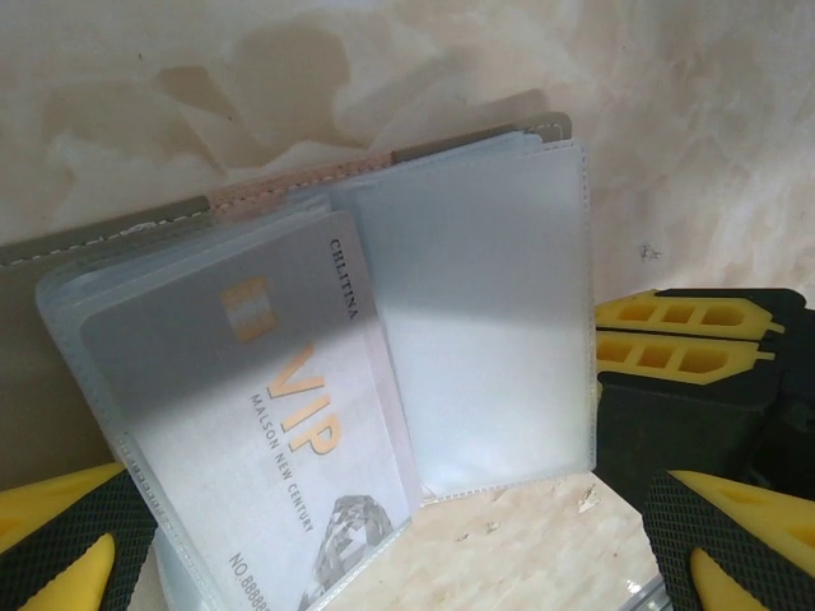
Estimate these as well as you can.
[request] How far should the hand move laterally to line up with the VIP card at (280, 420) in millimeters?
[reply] left by 24 mm
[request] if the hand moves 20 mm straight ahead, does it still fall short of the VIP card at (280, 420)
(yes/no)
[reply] no
